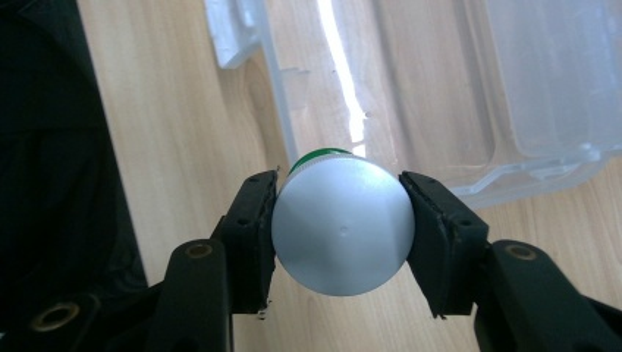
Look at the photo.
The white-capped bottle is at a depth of 86mm.
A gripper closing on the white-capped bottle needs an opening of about 39mm.
